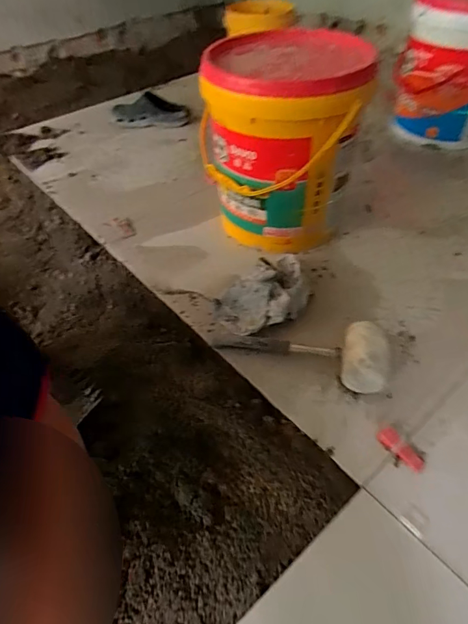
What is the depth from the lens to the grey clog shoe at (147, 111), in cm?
132.9
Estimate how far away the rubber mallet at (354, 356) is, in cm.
68.8
